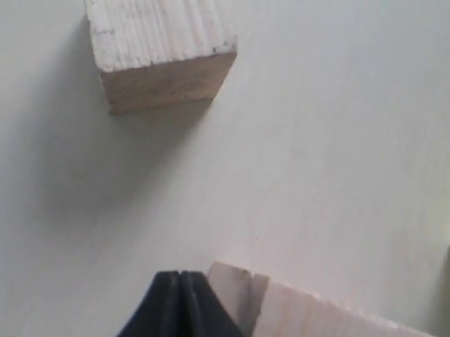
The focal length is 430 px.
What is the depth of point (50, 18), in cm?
19.5
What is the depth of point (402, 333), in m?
0.112
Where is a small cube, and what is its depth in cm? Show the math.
Pixel: (164, 52)
Edge pixels: (94, 58), (235, 36)
Apparent span = sqrt((235 - 94)^2 + (58 - 36)^2) = 143 px
Physical span: about 4.9 cm
Distance = focal length * physical span / apparent span = 430 * 4.9 / 143 = 14.7 cm
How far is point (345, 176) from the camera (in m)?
0.200
